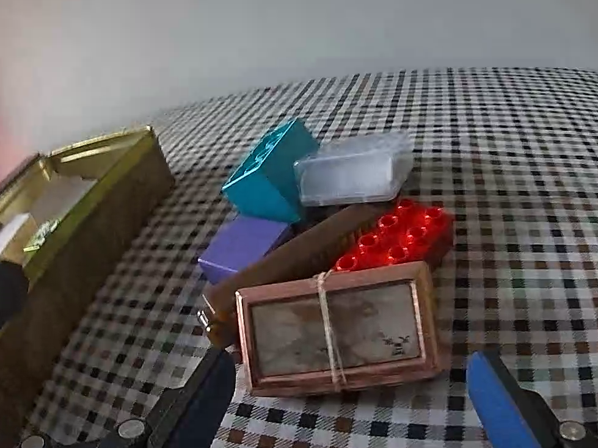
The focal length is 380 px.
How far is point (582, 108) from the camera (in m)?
0.287
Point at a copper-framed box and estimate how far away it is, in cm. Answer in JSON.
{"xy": [380, 313], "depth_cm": 12.8}
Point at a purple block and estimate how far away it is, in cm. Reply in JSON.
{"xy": [245, 238], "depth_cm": 18.6}
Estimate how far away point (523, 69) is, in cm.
37.7
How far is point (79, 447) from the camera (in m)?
0.062
